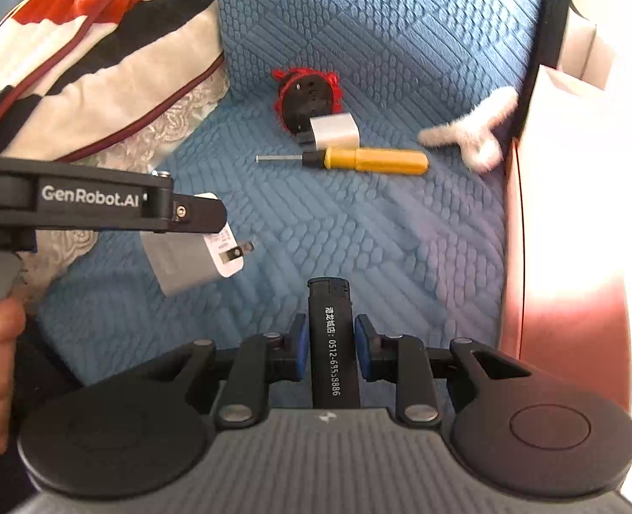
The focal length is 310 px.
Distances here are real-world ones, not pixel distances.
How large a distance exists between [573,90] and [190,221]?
1.023ft

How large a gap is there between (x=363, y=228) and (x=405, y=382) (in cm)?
18.1

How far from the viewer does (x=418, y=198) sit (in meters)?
0.25

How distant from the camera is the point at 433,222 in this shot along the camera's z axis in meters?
0.24

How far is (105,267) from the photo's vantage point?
237mm

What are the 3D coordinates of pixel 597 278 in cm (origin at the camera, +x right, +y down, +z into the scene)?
(11.2, 1.0, 8.7)

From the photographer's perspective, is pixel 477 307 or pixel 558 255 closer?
pixel 558 255

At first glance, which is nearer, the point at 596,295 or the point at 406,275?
the point at 596,295

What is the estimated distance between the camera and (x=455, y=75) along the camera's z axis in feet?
0.82

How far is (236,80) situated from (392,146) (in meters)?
0.22

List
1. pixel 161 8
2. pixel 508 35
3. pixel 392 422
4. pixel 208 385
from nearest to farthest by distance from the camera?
pixel 392 422 → pixel 208 385 → pixel 508 35 → pixel 161 8

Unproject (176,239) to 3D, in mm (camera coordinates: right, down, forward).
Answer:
(-80, -9, 167)

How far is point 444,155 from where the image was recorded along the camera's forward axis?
0.28 metres

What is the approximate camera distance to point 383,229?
0.24 m

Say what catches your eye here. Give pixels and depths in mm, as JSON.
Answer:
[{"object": "black lighter", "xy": [331, 341], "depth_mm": 126}]

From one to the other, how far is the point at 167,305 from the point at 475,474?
22.3 cm

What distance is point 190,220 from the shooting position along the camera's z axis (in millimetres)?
141

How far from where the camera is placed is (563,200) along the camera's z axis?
0.436ft
